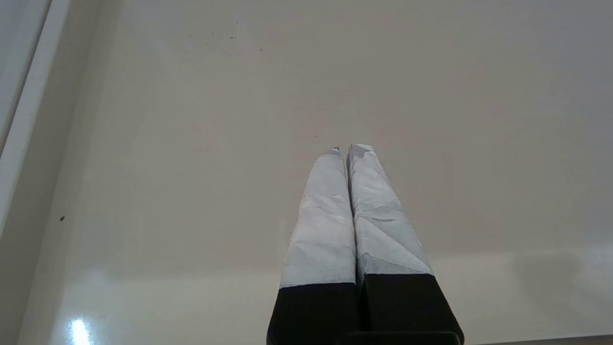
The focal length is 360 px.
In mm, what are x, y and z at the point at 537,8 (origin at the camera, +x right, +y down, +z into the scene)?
(166, -118, 256)

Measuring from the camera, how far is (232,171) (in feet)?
0.76

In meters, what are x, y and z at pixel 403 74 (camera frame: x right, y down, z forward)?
(0.067, -0.067, 0.246)

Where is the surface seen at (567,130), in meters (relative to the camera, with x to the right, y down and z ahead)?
(0.162, -0.026, 0.220)

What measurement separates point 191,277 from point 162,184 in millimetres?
66

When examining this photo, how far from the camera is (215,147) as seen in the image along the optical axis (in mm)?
240

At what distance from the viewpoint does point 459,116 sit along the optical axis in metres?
0.23

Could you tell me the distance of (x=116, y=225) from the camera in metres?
0.23

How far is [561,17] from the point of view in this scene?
252mm

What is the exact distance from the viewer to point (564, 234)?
0.639 ft

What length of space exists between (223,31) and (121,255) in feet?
0.58

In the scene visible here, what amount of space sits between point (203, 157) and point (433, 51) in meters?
0.17

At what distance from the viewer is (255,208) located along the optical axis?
21.9 centimetres

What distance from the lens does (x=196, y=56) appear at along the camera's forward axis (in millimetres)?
272

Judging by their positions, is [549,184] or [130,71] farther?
[130,71]

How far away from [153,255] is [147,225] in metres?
0.02

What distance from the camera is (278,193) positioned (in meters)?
0.22

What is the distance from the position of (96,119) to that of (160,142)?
1.99 inches
